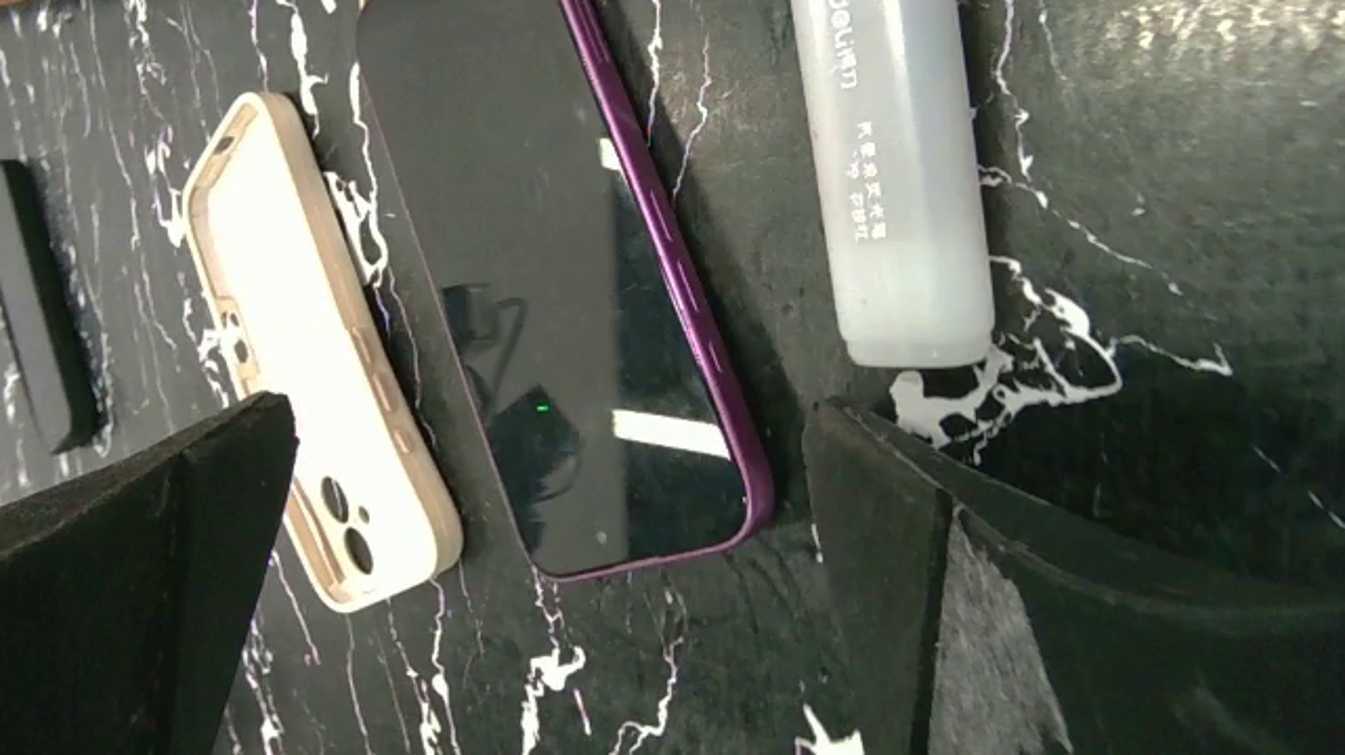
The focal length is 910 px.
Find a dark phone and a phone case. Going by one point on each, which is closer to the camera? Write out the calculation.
Dark phone: at (13, 225), depth ≈ 46.0 cm
Phone case: at (372, 519), depth ≈ 27.0 cm
Compare the depths: 27.0 < 46.0
Closer to the camera: phone case
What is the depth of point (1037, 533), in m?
0.086
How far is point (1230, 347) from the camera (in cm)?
11.6
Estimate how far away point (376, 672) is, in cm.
29.5
